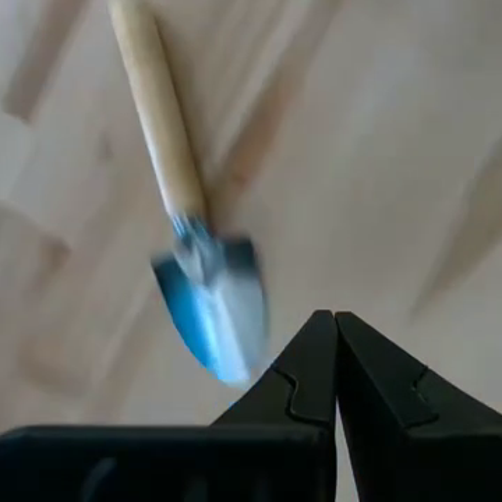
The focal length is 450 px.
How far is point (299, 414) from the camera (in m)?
0.060
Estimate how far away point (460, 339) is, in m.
0.192
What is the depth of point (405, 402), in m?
0.063
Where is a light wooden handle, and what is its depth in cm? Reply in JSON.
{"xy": [140, 43], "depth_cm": 18.1}
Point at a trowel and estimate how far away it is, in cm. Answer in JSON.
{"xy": [208, 272], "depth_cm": 19.8}
